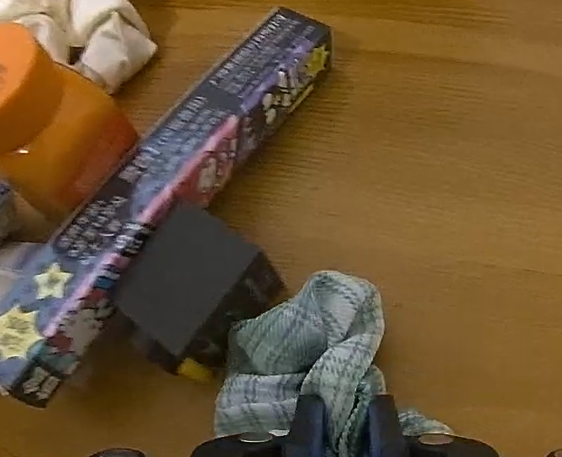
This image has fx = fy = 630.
When the small black box at (189, 288) and the cream scrunchie at (72, 12) are compared by camera distance, the farther is the cream scrunchie.
Relative to the camera, the long dark printed box at (171, 192) sits at a depth of 7.5 inches.
Given the wooden table at (475, 149) and the green checked cloth at (315, 333), the farther one from the lens is the wooden table.
Of pixel (285, 21) and the orange jar at (29, 116), the one farther from the camera is pixel (285, 21).
Measured from the camera, the closer of pixel (156, 59) and pixel (13, 286) is pixel (13, 286).
The depth of pixel (496, 4) exceeds that of pixel (458, 292) by 1.4 inches.
